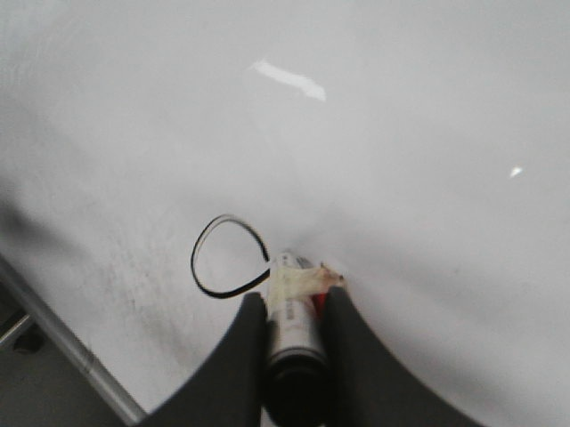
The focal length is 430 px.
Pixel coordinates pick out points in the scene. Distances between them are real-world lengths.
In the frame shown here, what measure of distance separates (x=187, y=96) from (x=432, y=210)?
5.56 inches

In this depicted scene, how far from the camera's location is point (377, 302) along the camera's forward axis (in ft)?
0.657

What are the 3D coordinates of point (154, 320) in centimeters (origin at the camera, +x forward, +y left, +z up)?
(28.3, 8.6, -7.5)

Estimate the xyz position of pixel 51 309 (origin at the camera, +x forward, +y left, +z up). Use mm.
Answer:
(354, 191, -84)

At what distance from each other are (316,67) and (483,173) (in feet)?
0.273

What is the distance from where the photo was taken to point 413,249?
187mm

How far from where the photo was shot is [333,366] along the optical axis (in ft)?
0.259

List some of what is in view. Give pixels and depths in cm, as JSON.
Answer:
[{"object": "marker", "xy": [291, 307], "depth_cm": 10.2}]

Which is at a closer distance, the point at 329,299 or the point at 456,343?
the point at 329,299

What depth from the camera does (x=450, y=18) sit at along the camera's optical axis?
16.4 cm

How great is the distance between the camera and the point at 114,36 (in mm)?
258

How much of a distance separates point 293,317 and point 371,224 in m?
0.105

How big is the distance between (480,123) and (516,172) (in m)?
0.022

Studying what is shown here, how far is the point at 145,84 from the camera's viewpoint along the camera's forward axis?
0.252 meters

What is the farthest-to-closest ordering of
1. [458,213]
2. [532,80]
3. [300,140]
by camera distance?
[300,140]
[458,213]
[532,80]

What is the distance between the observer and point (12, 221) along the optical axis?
36.0 cm

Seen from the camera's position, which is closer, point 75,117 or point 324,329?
point 324,329

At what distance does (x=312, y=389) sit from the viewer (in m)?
0.078
